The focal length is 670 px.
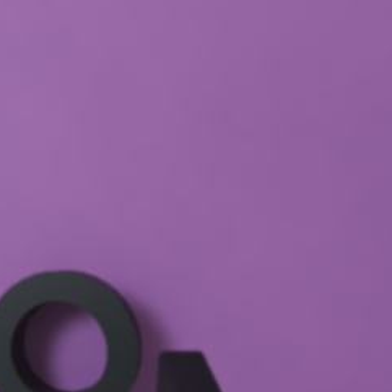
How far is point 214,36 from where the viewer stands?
248 millimetres

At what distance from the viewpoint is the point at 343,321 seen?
23.9cm

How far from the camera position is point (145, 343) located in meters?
0.237

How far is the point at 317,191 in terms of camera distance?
24.3cm

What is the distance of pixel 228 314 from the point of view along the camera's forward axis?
23.8cm
